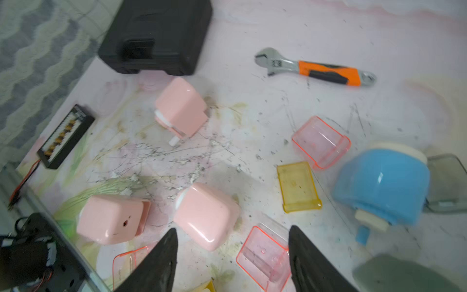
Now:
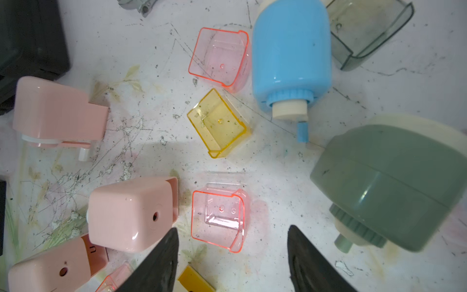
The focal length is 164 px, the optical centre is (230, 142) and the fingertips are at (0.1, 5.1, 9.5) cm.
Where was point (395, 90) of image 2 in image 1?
[450, 251]
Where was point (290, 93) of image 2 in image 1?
[377, 211]
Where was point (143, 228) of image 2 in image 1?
[220, 238]
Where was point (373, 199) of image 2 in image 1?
out of view
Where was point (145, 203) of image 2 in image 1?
[229, 219]
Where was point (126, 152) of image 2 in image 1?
[204, 157]
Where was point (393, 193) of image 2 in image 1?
out of view
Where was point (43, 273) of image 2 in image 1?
[117, 217]
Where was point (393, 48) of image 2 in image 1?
[459, 218]
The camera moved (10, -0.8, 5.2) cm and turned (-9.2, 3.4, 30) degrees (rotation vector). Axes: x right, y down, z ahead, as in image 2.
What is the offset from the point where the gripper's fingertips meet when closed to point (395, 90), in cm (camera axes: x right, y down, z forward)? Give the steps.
In image 1: (450, 251)
Lens distortion: small
With the camera's turn undone = (450, 251) rotated by (9.2, -3.4, -30) degrees = (434, 106)
Shift in x = 434 − 395 = 39 px
Pixels from centre = 434 − 230 = 204 px
Depth = (focal length × move right − pixels from centre × move ahead) / shift = (164 × 10 − 204 × 5.2) / 39 = (1640 − 1060.8) / 39 = 579.2 / 39 = 14.9 cm
Right of the camera ≈ 15.1 cm
Down from the camera ≈ -4.4 cm
From the fingertips = (right, down, depth) − fingertips = (15.1, -4.4, 14.9) − (0.1, 5.1, 9.5) = (15.0, -9.5, 5.4) cm
If I closed now, would that point be between the fingertips? no
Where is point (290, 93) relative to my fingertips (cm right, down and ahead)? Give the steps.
In image 1: (377, 211)
Lens distortion: small
With the camera's turn undone = (377, 211) rotated by (9.2, -3.4, -30) degrees = (366, 107)
Shift in x = 366 − 290 = 76 px
Pixels from centre = 366 − 230 = 136 px
Depth = (focal length × move right − pixels from centre × move ahead) / shift = (164 × 10 − 136 × 5.2) / 76 = (1640 − 707.2) / 76 = 932.8 / 76 = 12.3 cm
Right of the camera ≈ 4.4 cm
Down from the camera ≈ -3.5 cm
From the fingertips = (right, down, depth) − fingertips = (4.4, -3.5, 12.3) − (0.1, 5.1, 9.5) = (4.3, -8.6, 2.8) cm
If I closed now, would that point be between the fingertips? no
